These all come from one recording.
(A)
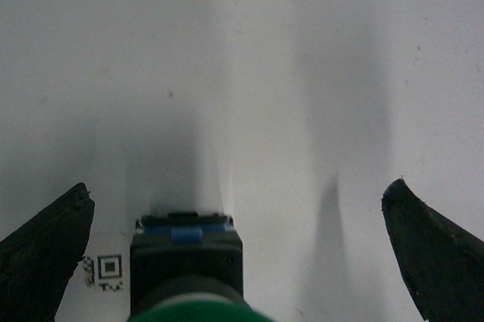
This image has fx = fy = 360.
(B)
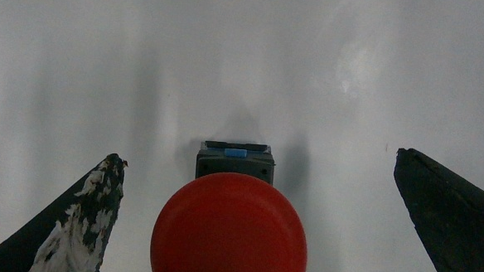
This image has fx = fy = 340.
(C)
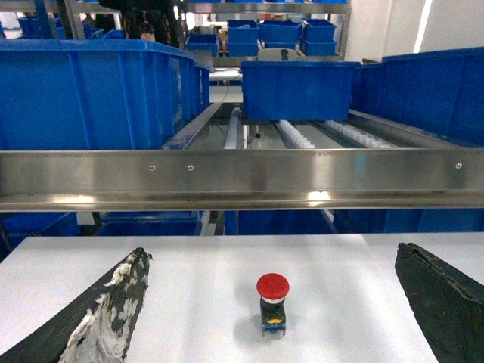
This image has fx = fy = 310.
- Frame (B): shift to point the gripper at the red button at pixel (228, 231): 0.01 metres to the left, then 0.00 metres down.
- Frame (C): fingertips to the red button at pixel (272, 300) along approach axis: 0.16 metres.
